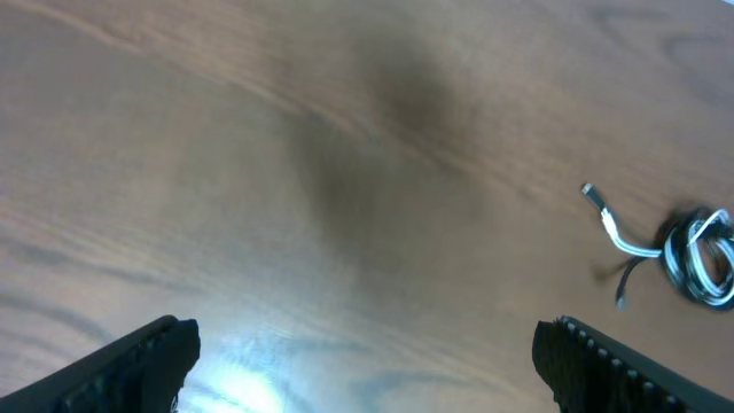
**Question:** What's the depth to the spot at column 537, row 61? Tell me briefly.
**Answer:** The distance between the lens and the spot at column 537, row 61 is 40.2cm.

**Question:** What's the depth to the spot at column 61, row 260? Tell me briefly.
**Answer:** The distance between the lens and the spot at column 61, row 260 is 30.3cm.

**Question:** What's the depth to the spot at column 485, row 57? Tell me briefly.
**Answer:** The distance between the lens and the spot at column 485, row 57 is 39.4cm.

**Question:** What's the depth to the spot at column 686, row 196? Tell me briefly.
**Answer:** The distance between the lens and the spot at column 686, row 196 is 39.5cm.

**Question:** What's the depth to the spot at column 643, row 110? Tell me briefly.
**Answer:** The distance between the lens and the spot at column 643, row 110 is 40.9cm.

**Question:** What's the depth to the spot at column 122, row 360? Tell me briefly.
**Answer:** The distance between the lens and the spot at column 122, row 360 is 7.0cm.

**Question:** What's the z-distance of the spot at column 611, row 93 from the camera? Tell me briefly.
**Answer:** The z-distance from the camera to the spot at column 611, row 93 is 40.7cm.

